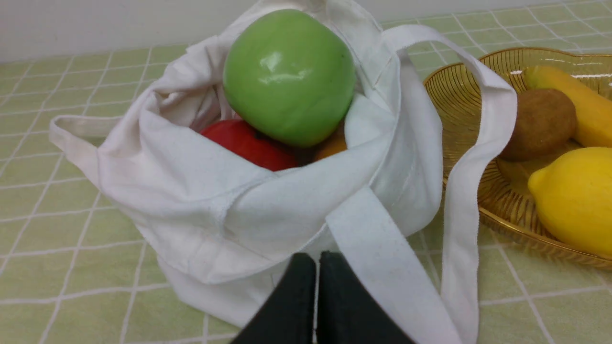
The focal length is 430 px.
From where the picture was taken, the bag at (191, 191) is about 20.6 centimetres away.
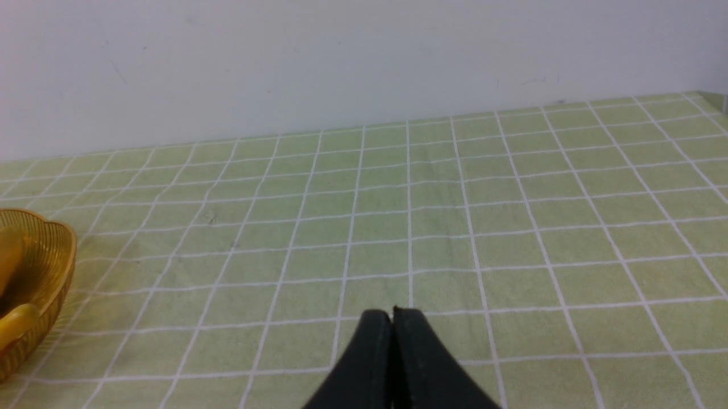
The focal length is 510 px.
From where the picture was taken, the bare green coffee tablecloth at (455, 226) is about 44.4 centimetres away.
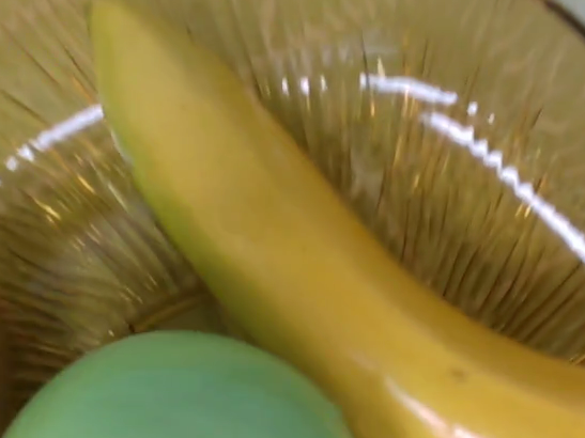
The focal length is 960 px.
From where the picture was taken, point (384, 17) is about 21.9 centimetres away.
